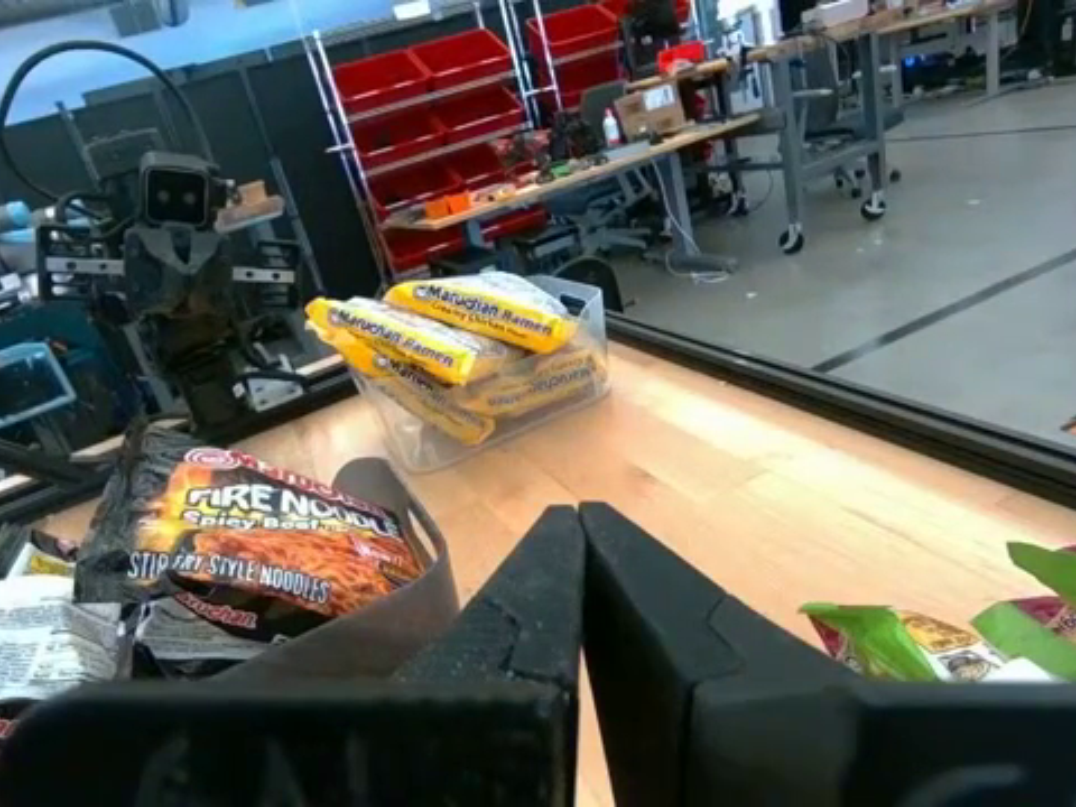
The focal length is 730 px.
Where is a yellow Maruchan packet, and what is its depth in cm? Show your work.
Position in the image: (489, 303)
Edges: (418, 280), (574, 329)
Apparent size = √((574 − 418)² + (329 − 280)²) = 164 px
True size ≈ 12.1 cm
Distance = focal length × true size / apparent size = 730 × 12.1 / 164 = 53.9 cm
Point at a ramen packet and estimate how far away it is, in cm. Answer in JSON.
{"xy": [897, 646], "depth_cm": 15.7}
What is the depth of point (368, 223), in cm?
451.1
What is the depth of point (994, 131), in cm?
473.5
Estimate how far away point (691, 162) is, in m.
4.37
